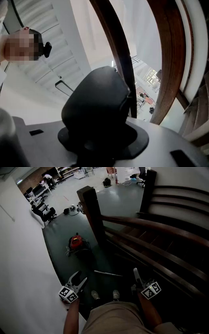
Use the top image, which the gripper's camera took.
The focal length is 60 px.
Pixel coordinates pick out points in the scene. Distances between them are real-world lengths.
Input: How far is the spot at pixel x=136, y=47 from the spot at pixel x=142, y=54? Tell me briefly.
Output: My estimate is 26 cm.
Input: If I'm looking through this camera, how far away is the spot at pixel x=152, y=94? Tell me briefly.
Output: It's 272 cm away.
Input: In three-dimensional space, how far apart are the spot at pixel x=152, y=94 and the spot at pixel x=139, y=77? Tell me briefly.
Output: That's roughly 125 cm.
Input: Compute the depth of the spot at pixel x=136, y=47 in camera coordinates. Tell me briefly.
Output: About 145 cm.
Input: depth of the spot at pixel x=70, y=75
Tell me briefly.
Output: It's roughly 153 cm from the lens.
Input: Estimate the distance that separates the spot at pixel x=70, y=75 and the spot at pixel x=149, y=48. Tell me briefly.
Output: It comes to 212 cm.
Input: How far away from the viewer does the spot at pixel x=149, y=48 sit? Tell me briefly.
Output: Its depth is about 112 cm.
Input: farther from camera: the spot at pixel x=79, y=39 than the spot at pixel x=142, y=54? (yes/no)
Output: no
